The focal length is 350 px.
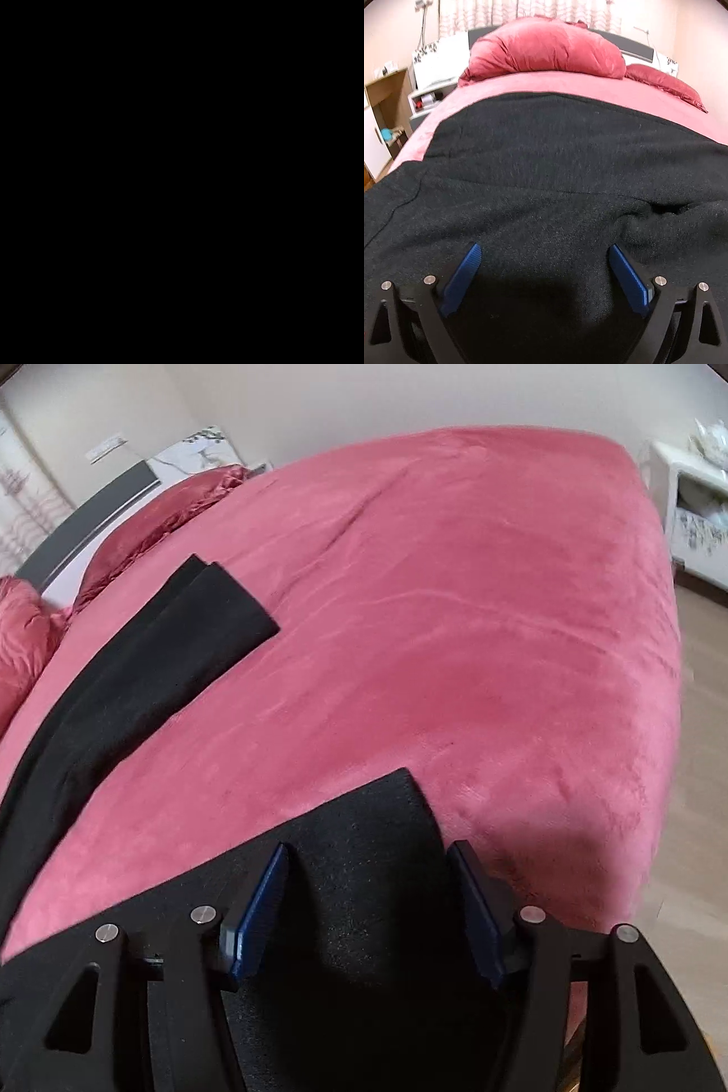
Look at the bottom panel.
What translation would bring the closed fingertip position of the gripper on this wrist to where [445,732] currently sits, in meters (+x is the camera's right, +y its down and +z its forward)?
(0.028, -0.046, 0.007)

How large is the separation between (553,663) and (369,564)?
148mm

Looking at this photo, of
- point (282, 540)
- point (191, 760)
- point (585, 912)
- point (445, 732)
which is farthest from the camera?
point (282, 540)

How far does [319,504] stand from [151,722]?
307 millimetres

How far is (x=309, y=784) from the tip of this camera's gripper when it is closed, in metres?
0.04

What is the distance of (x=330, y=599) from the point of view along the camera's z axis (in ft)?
0.70

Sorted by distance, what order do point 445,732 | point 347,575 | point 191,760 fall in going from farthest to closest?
point 347,575 > point 191,760 > point 445,732

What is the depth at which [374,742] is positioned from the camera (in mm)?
140

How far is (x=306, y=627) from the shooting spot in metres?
0.21

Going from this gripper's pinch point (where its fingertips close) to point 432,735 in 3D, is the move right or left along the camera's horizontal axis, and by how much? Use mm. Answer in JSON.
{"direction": "right", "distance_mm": 24}

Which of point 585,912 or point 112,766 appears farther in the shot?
point 112,766

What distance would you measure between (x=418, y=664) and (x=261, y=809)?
96 millimetres

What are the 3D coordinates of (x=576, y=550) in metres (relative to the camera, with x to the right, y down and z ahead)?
(0.140, -0.124, 0.178)

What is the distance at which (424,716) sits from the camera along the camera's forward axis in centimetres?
14.0

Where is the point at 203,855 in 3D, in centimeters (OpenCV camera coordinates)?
(-7.3, 5.6, 13.7)

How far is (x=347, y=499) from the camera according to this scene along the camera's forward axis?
0.32m

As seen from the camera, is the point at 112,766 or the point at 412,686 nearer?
the point at 412,686

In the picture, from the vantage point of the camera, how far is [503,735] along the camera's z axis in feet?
0.41

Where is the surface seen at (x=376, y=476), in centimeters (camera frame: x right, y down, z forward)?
(1.5, -32.0, 35.3)

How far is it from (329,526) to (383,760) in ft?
0.86

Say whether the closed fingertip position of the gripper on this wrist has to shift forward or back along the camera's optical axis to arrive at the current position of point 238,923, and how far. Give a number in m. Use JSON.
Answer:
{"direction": "back", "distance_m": 0.060}

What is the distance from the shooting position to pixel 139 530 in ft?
2.65

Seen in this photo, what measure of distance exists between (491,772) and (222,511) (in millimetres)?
754

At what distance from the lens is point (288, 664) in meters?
0.19

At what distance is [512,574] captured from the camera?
0.588 feet

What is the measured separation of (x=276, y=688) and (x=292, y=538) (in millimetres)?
210

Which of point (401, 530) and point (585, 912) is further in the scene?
point (401, 530)
